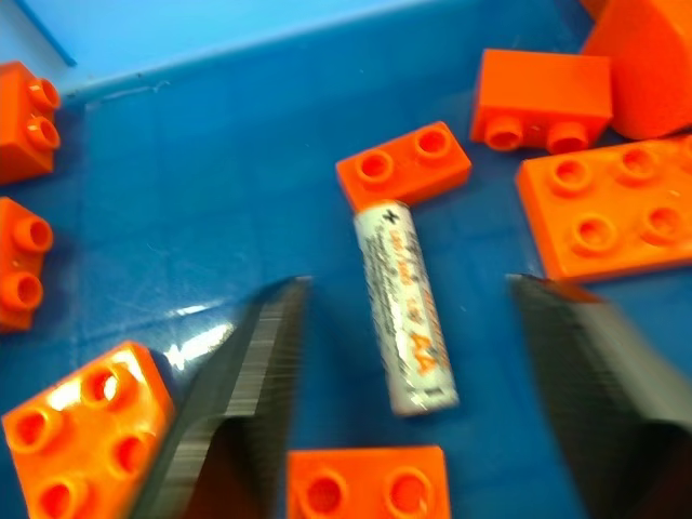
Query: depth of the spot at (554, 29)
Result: 139 millimetres
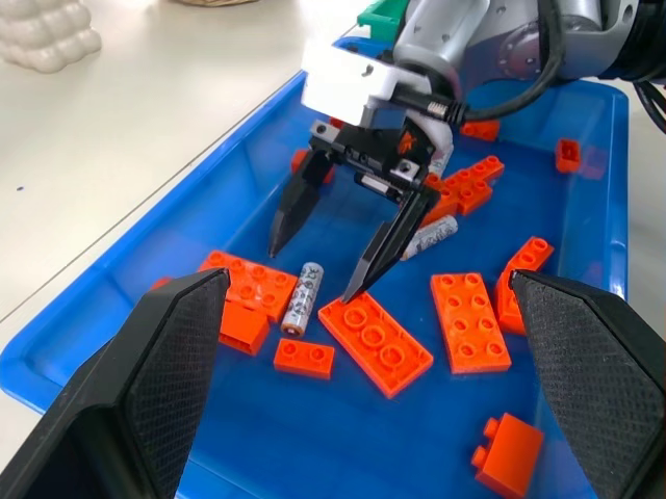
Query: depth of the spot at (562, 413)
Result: 79 millimetres
